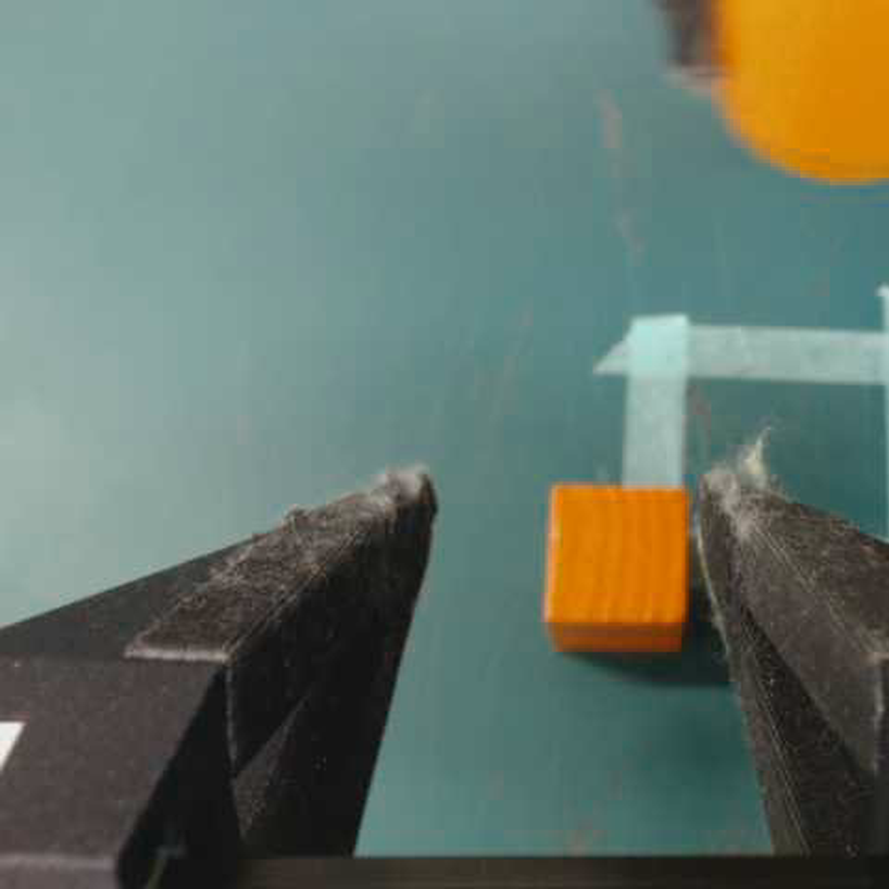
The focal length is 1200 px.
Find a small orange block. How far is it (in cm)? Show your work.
Position in the image: (615, 597)
Edge pixels: (547, 568), (688, 568)
Span in pixels = 688 - 547 = 141 px
Real span ~ 2.5 cm
Depth = focal length * real span / span in pixels = 1200 * 2.5 / 141 = 21.3 cm
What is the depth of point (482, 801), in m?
0.222
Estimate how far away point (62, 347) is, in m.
0.257
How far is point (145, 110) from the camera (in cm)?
28.0
